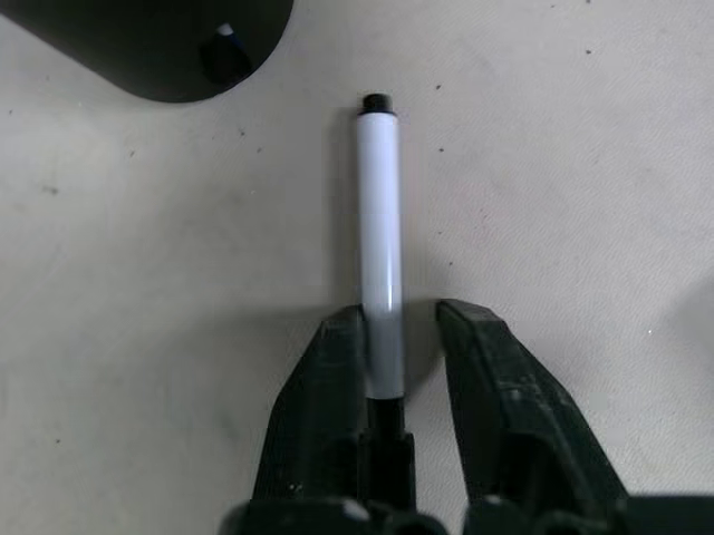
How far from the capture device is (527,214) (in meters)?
0.11

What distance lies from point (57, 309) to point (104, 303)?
0.54 inches

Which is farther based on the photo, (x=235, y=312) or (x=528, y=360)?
(x=235, y=312)

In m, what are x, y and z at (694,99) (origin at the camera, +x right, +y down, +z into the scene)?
(0.084, -0.042, 0.108)

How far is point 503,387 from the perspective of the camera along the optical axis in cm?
6.8

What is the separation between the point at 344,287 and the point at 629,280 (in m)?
0.07

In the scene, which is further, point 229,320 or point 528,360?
point 229,320

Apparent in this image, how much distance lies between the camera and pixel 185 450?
108mm

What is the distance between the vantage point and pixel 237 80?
0.12m

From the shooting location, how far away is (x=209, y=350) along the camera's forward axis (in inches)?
4.32

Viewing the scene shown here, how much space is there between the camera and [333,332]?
0.276 feet

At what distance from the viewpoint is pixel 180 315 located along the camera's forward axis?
0.11 m

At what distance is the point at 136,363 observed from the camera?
11.2 centimetres

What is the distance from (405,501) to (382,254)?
0.05 metres

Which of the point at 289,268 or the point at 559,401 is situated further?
the point at 289,268

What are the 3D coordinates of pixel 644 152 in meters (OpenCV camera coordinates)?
(0.071, -0.029, 0.108)

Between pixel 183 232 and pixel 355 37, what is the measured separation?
0.07 metres

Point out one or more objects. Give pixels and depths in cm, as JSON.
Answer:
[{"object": "black-capped marker", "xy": [378, 241], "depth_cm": 10.3}]
